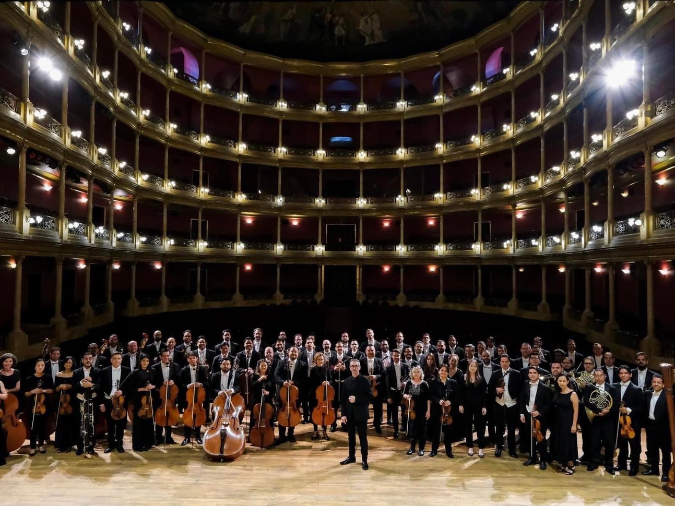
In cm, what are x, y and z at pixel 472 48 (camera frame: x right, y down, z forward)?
(749, -1139, 2494)

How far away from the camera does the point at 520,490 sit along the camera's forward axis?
7088 mm

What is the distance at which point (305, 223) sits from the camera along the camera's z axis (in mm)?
28475

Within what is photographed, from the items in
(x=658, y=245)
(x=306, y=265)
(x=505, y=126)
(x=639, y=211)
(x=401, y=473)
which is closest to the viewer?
(x=401, y=473)

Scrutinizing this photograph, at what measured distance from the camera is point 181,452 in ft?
26.8

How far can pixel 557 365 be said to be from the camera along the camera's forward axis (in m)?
8.18

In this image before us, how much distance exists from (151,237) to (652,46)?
2085 cm

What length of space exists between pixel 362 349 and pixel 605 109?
1340cm

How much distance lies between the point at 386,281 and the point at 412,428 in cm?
1962

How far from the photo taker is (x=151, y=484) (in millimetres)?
6901

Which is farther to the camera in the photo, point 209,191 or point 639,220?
point 209,191

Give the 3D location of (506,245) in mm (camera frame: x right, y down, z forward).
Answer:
(8683, -362, 23168)

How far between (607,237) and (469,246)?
10061 mm

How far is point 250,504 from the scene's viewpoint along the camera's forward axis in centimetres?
643

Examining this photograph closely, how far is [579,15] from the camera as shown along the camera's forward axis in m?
17.2

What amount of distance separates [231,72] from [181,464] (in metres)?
23.5

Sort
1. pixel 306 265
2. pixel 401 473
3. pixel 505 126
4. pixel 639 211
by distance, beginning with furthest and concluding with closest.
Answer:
pixel 306 265, pixel 505 126, pixel 639 211, pixel 401 473

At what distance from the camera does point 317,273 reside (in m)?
28.6

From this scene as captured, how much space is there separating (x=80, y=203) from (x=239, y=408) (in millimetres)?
15056

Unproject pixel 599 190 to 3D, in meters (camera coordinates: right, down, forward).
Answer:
(10.61, -2.53, 18.45)

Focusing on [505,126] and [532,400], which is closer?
[532,400]

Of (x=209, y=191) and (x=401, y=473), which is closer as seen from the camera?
(x=401, y=473)

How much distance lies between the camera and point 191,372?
8657 mm
